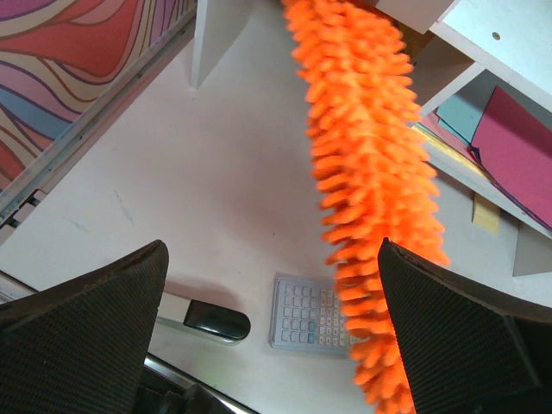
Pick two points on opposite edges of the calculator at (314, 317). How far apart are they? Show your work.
Actual span ≈ 7.9 cm
Edges: (311, 351), (318, 282)
Span in pixels = √((318 - 311)² + (351 - 282)²) = 69 px
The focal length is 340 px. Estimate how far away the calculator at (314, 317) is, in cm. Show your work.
Distance = focal length × actual span / span in pixels = 340 × 7.9 / 69 = 38.9 cm
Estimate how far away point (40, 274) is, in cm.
34.5
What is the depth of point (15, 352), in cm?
6.3
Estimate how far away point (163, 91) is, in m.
0.451
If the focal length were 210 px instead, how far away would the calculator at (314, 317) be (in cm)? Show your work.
Distance = focal length × actual span / span in pixels = 210 × 7.9 / 69 = 24.0 cm
